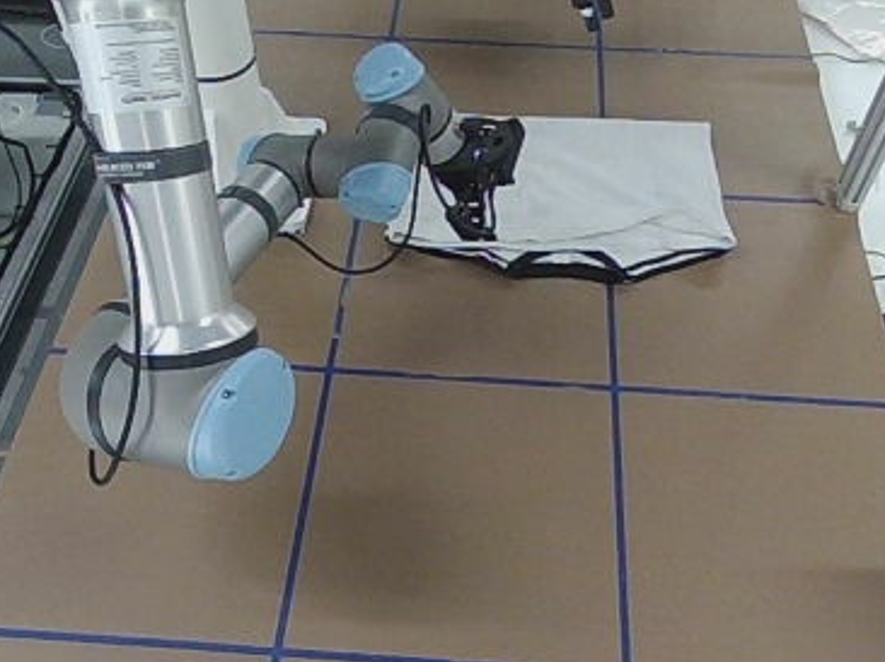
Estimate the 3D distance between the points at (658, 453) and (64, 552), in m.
0.764
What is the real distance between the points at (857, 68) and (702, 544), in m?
1.249
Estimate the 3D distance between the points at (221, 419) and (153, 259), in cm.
13.6
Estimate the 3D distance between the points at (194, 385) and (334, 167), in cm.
39.9
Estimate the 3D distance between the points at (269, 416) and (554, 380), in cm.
56.0
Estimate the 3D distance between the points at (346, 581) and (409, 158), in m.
0.503
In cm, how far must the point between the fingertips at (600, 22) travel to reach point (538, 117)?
18.1
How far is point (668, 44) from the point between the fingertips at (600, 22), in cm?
28.9
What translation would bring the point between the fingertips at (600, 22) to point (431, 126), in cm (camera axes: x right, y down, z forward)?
-27.3, 30.0, -41.3
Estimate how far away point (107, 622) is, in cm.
104.3
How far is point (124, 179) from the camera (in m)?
0.673
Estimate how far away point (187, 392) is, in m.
0.726
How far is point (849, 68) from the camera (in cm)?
184.0
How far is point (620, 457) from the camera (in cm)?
117.8
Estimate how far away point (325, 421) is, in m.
1.209
